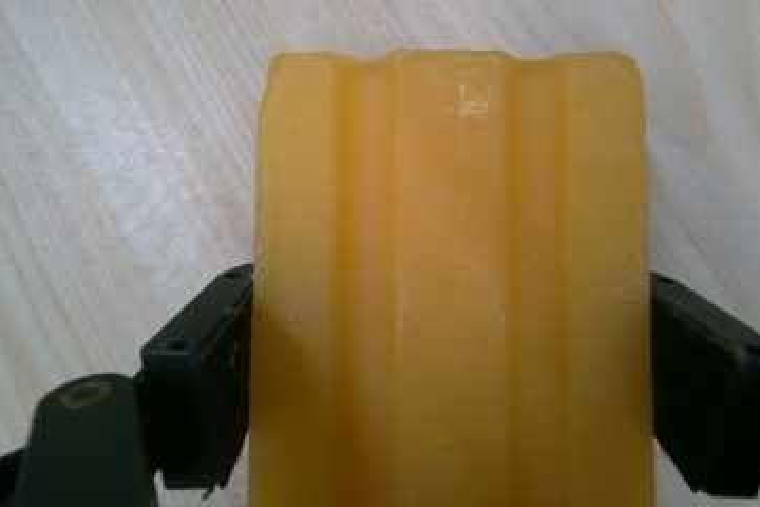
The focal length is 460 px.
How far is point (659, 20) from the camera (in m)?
0.113
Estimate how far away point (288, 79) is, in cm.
7.9
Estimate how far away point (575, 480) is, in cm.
7.5
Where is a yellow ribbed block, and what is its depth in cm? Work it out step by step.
Pixel: (452, 330)
Edge pixels: (256, 278), (647, 278)
Apparent size = 647 - 256 = 391 px
Physical size ~ 6.7 cm
Depth = focal length * physical size / apparent size = 460 * 6.7 / 391 = 7.9 cm
